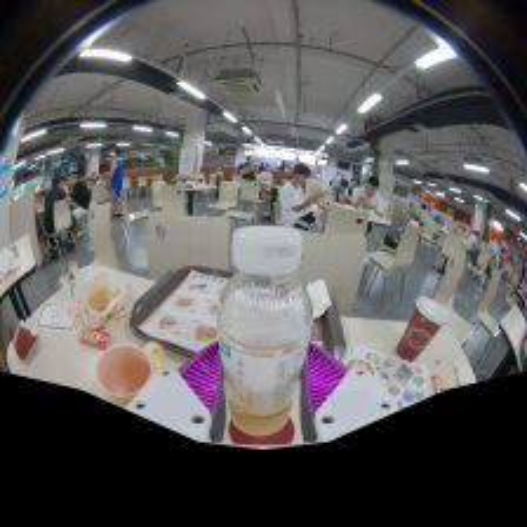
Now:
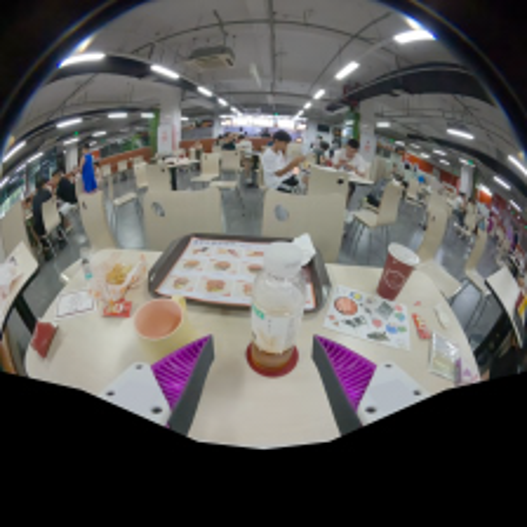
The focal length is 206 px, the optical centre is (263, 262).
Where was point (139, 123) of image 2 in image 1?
[164, 141]
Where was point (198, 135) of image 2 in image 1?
[221, 162]
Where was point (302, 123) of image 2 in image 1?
[323, 159]
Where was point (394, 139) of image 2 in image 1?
[411, 178]
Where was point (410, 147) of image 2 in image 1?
[427, 185]
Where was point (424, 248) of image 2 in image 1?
[440, 293]
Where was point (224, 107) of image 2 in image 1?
[248, 135]
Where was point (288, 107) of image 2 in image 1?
[310, 141]
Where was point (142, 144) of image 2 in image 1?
[164, 163]
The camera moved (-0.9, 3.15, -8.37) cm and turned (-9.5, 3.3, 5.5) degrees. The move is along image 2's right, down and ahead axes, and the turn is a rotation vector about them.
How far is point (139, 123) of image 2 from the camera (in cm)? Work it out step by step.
Match in image 1: (164, 141)
Lens distortion: too large to triangulate
Estimated depth ≈ 519.8 cm
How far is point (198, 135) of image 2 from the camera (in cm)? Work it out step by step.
Match in image 1: (221, 162)
Lens distortion: too large to triangulate
Estimated depth ≈ 640.6 cm
